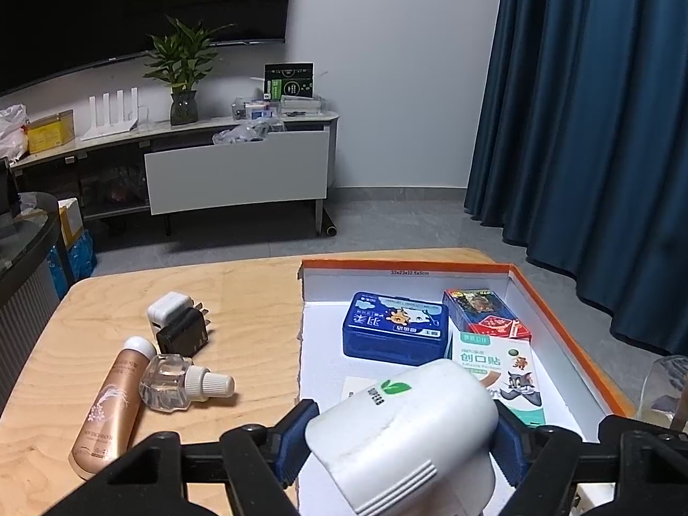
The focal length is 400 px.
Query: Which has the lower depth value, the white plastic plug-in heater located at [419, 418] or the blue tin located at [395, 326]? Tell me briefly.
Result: Should be the white plastic plug-in heater.
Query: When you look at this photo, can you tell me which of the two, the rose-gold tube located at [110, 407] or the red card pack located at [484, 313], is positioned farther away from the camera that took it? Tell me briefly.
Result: The farther one is the red card pack.
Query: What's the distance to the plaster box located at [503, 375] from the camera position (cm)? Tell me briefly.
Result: Estimated at 29.9 cm.
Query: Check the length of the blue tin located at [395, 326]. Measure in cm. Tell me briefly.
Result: I make the blue tin located at [395, 326] about 8.9 cm.
